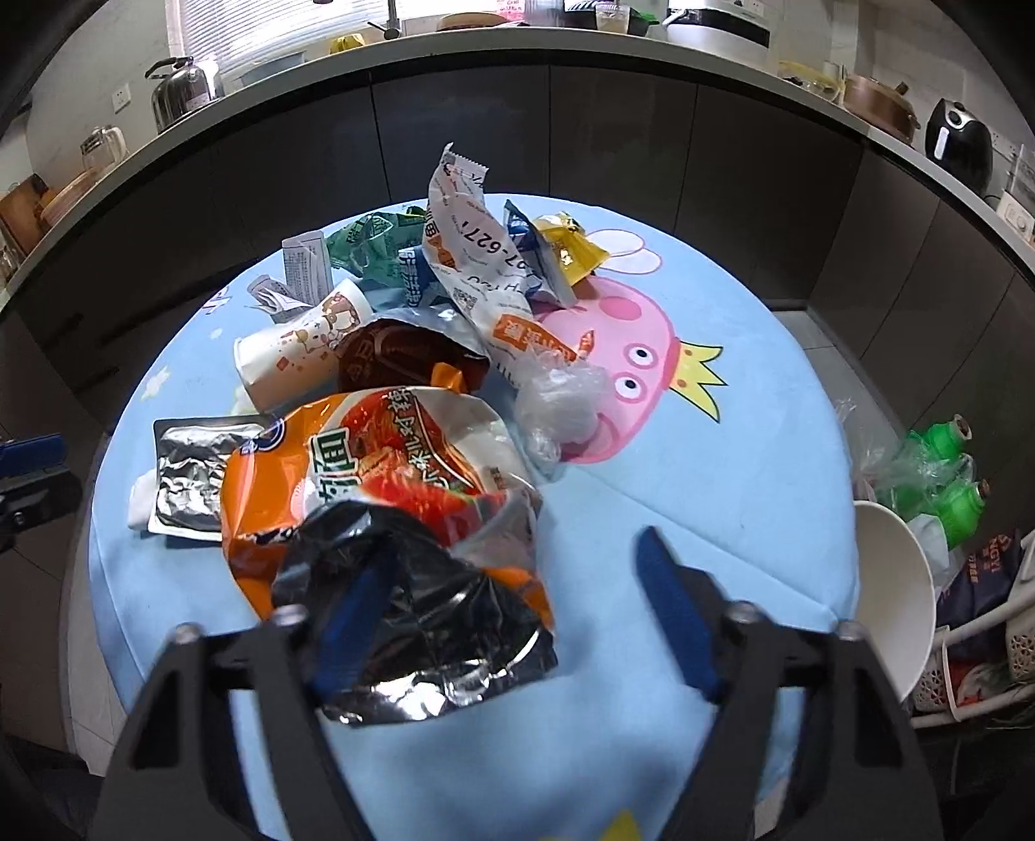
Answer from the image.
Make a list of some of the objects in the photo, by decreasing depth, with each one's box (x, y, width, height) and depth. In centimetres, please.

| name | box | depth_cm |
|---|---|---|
| yellow snack wrapper | [534, 212, 77, 75] | 25.3 |
| green plastic wrapper | [327, 206, 99, 81] | 22.5 |
| white plastic wrapper | [422, 144, 183, 330] | 19.2 |
| brown plastic wrapper | [339, 305, 151, 88] | 18.0 |
| orange noodle package | [221, 386, 331, 241] | 17.2 |
| crumpled clear plastic bag | [514, 347, 95, 129] | 17.1 |
| white paper cup | [234, 278, 139, 133] | 16.6 |
| silver foil packet | [148, 415, 124, 127] | 16.3 |
| black plastic wrapper | [272, 501, 284, 224] | 12.0 |

